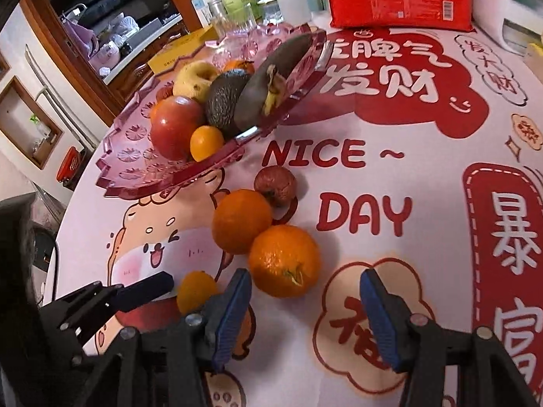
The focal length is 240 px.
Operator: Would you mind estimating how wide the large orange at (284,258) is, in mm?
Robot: Maybe 42mm.
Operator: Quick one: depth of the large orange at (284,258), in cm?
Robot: 13cm.
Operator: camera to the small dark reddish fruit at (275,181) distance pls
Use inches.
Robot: Close to 7in.
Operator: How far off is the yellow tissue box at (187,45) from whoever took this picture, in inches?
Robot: It's 15in away.
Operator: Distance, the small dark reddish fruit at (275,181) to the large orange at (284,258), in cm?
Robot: The distance is about 6cm.
